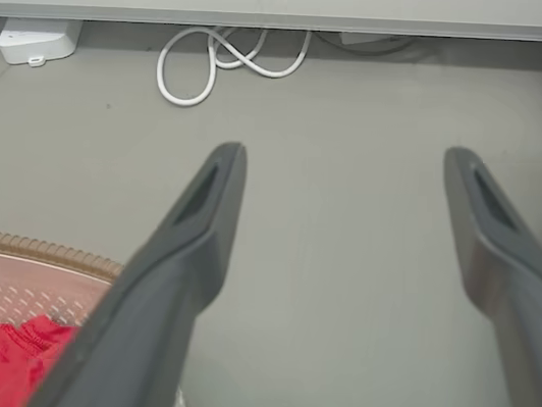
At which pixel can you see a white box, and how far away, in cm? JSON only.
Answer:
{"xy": [37, 41], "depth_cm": 70.5}

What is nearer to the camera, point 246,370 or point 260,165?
point 246,370

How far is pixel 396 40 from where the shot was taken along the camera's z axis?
2.135ft

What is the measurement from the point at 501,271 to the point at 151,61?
68.7 cm

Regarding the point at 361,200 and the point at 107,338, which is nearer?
the point at 107,338

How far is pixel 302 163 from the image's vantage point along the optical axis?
1.820 ft

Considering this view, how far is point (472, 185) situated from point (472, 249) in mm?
13

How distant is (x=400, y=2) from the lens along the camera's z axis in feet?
1.783

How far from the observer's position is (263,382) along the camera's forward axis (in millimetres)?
426

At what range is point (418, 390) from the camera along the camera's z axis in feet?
1.325

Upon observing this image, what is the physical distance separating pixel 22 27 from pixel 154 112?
254mm

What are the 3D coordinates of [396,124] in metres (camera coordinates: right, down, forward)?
(0.148, -0.092, 0.573)

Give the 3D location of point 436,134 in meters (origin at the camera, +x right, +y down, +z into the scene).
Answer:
(0.190, -0.079, 0.556)

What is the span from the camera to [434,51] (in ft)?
2.113

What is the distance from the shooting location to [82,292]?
0.345 m

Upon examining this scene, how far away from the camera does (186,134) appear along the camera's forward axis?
1.980 feet

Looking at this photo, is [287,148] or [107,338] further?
[287,148]

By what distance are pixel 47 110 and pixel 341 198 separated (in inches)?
15.56
